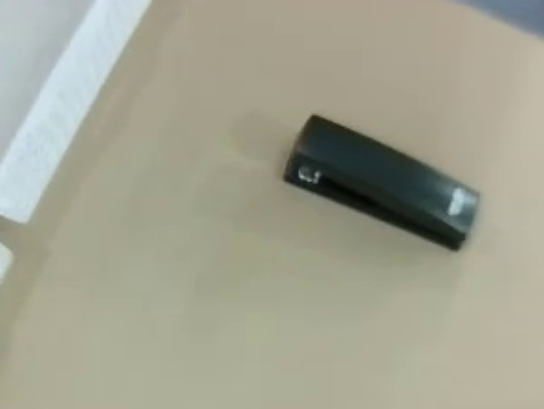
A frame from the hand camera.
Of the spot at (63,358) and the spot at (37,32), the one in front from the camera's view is the spot at (63,358).
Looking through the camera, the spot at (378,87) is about 43.9 centimetres away.
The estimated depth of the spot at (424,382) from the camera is 38.4 centimetres.
